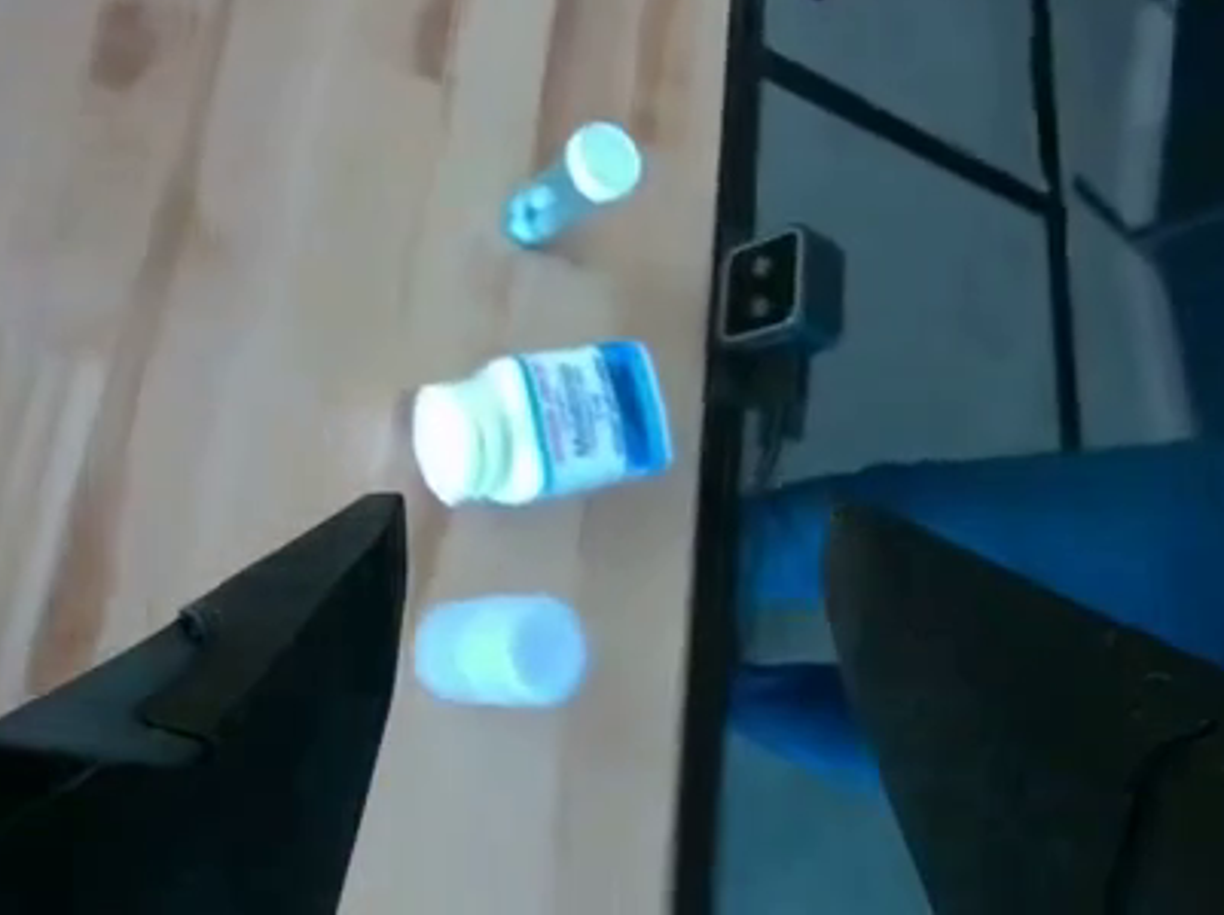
1. Does the width of the small white bottle at (541,428) exceed 8.5 cm? (Y/N)
N
2. Longest side of the small white bottle at (541,428) — how long?
Roughly 8.8 cm at its longest.
3. Tell me the distance from the viewpoint to the small white bottle at (541,428).
Its depth is about 33.1 cm.
